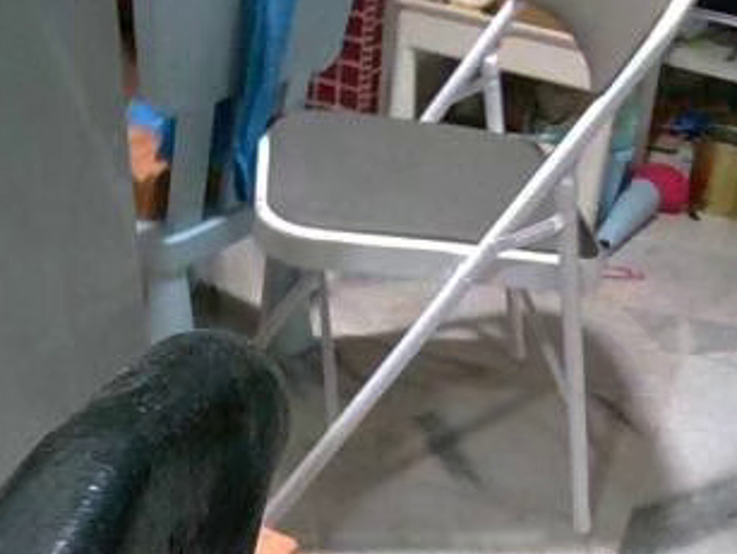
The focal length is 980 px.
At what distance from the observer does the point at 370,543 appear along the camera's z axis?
3.790 ft

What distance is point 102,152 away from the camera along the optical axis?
66.7cm

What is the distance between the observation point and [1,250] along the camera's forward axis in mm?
589

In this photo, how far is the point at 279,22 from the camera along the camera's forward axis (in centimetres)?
117.4

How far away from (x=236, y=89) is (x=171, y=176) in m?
0.128

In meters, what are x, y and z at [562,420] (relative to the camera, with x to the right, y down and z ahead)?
(0.282, 0.209, 1.387)

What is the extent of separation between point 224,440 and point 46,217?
1.856 feet

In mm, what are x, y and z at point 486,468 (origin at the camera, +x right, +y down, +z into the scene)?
(157, 257, 1282)

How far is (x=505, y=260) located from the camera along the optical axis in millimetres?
1004

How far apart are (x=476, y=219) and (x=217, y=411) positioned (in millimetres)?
986

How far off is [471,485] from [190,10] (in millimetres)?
659

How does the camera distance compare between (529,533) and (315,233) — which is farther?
(529,533)

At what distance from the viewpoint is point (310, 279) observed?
139.2 centimetres

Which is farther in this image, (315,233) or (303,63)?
(303,63)

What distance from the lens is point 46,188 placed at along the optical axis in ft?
2.026

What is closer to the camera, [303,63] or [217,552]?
[217,552]

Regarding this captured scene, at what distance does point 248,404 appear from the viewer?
0.310 ft
